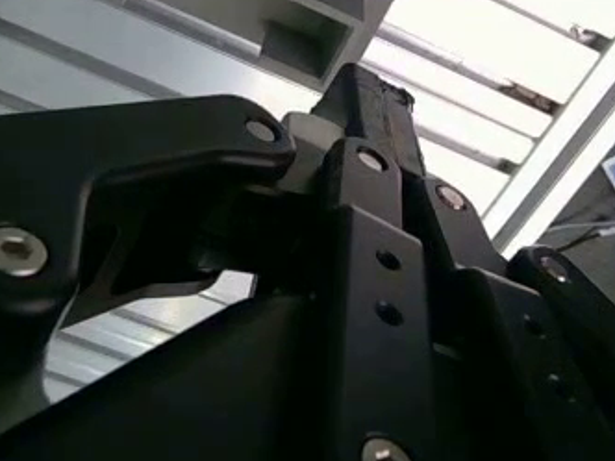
Range to the surface at 43,199 (centimeters)? Use a full sentence.
In this image, the depth of the surface at 43,199 is roughly 8.0 centimetres.
Distance between the surface at 604,191 and the surface at 112,32 please
I need it in centimeters. Use a full sentence.
The segment joining the surface at 604,191 and the surface at 112,32 has a length of 122.2 centimetres.
How far is the surface at 43,199 away from the surface at 69,424 (centimeters)? Use a full sentence.
Between the surface at 43,199 and the surface at 69,424, the distance is 2.7 centimetres.
